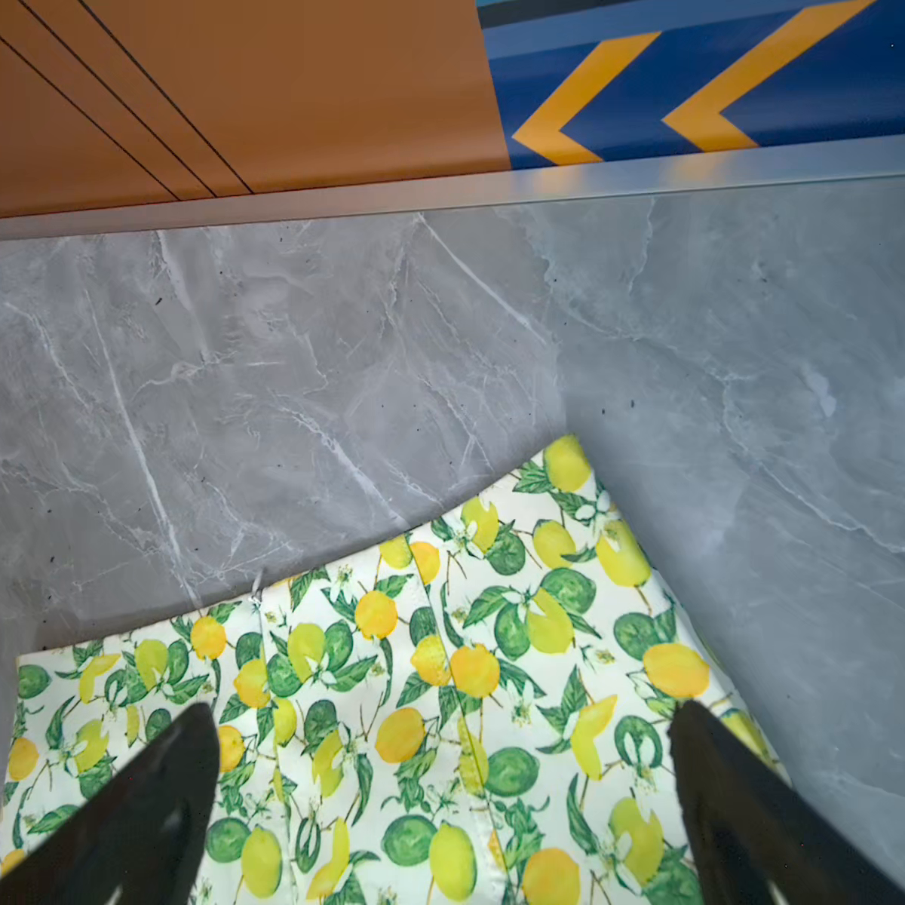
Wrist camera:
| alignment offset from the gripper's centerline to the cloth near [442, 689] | Left 0.2 cm, down 11.2 cm |
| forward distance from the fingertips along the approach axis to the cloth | 10.0 cm |
